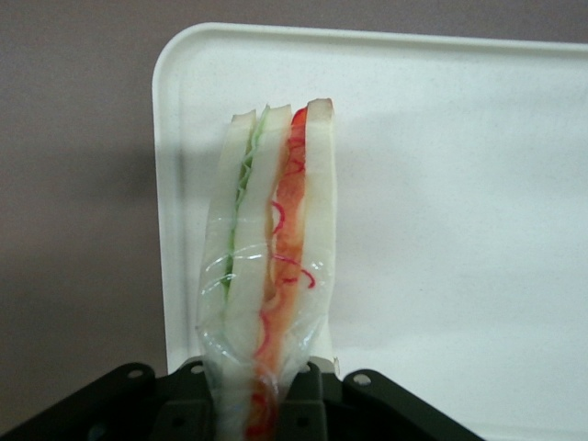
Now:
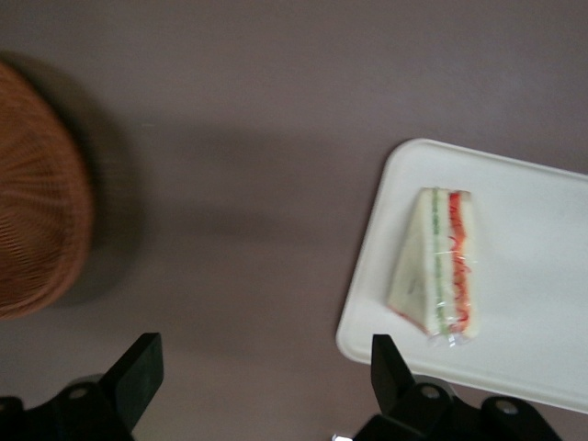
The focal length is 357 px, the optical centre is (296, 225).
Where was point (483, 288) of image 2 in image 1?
[393, 286]
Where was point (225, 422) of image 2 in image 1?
out of view
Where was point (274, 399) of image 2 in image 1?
out of view
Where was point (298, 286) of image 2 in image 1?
[92, 328]
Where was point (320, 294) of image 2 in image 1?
[130, 336]
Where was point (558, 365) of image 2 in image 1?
[544, 392]
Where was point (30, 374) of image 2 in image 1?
out of view
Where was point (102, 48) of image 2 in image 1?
out of view
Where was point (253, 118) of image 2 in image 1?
out of view
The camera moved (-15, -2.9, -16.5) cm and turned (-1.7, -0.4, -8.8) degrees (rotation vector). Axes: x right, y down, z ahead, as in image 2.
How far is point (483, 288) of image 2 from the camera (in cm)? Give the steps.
In image 1: (393, 286)
Lens distortion: small
Corrected for the turn = (393, 286) rotated by (1.7, 0.4, 8.8) degrees = (386, 290)
Disparity in x = 386 − 483 = -97 px
Pixels from centre = 386 − 296 = 90 px
Depth = (focal length × move right − pixels from centre × move ahead) / disparity = (357 × (-15) − 90 × (-16.5)) / (-97) = (-5355 − (-1485)) / (-97) = -3870 / (-97) = 39.9 cm
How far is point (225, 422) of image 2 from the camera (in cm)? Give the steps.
In image 1: out of view, so can't triangulate
Estimated depth ≈ 48.4 cm
